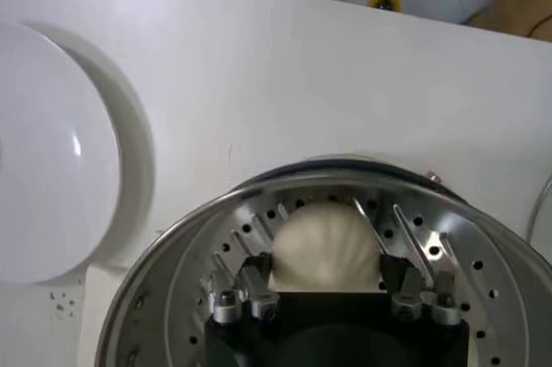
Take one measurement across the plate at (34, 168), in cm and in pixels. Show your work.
Real span ≈ 28.7 cm
Edge pixels: (52, 42), (52, 278)
Apparent span = 278 - 42 = 236 px
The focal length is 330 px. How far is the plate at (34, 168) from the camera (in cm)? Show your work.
Distance from the camera = focal length · real span / apparent span = 330 · 28.7 / 236 = 40.1 cm
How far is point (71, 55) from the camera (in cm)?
39.4
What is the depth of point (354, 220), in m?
0.239
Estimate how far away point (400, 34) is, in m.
0.356
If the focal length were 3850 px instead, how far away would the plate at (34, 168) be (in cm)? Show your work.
Distance from the camera = focal length · real span / apparent span = 3850 · 28.7 / 236 = 468.2 cm
